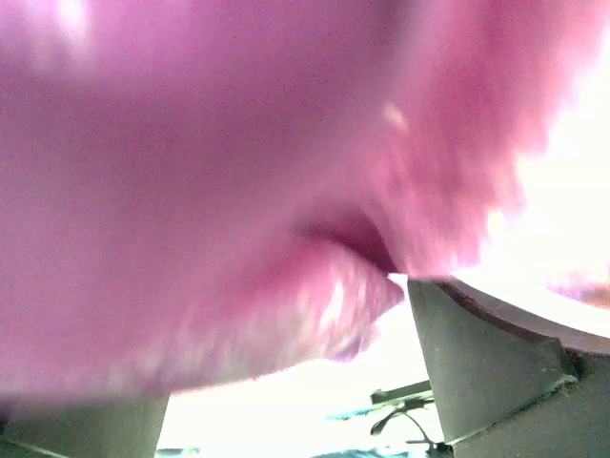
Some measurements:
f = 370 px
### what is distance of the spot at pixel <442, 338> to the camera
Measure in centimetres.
Roughly 11.5 centimetres.

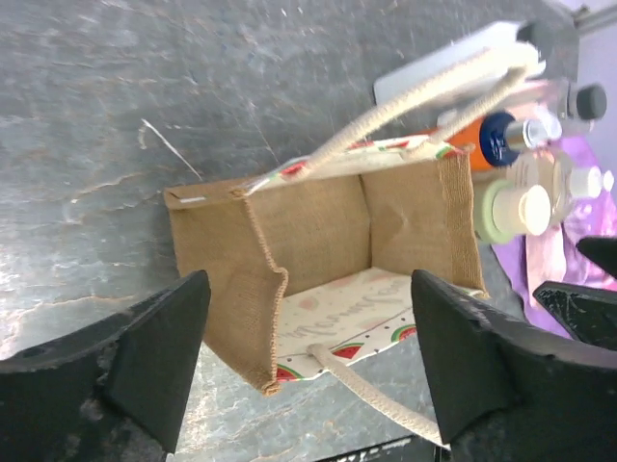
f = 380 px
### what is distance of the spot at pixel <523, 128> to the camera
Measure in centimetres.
Roughly 33.9 centimetres.

